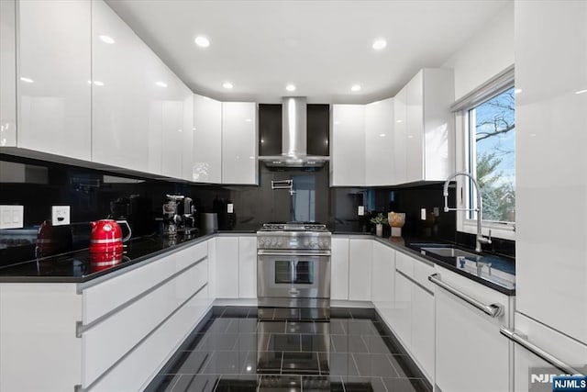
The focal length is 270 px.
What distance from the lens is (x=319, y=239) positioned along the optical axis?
302 cm

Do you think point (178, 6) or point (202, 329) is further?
point (202, 329)

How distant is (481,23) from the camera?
1.96 meters

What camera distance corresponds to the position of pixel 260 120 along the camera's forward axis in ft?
11.7

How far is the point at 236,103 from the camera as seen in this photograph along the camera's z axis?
3.30 m

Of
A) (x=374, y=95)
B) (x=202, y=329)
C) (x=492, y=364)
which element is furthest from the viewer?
(x=374, y=95)

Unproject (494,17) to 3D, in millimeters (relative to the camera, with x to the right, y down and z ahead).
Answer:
(1399, -1236, 1890)

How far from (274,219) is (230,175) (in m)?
0.83

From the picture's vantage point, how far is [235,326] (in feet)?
8.63

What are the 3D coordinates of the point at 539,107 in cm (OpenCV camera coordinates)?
(81, -29, 89)

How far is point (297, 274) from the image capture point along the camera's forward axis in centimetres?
303

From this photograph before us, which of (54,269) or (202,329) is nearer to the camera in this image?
(54,269)

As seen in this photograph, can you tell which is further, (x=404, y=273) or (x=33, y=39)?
(x=404, y=273)

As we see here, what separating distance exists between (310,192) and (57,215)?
102 inches

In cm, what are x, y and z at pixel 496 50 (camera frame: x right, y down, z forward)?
(141, -101, 189)

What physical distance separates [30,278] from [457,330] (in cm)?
200

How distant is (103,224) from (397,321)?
231 centimetres

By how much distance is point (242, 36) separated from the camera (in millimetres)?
2133

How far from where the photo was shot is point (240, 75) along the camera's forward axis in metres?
2.80

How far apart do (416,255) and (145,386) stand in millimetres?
1945

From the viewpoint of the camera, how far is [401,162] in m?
2.81

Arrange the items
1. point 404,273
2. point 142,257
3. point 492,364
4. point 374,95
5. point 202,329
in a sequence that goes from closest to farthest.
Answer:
point 492,364 → point 142,257 → point 404,273 → point 202,329 → point 374,95

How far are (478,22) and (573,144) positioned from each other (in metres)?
1.68
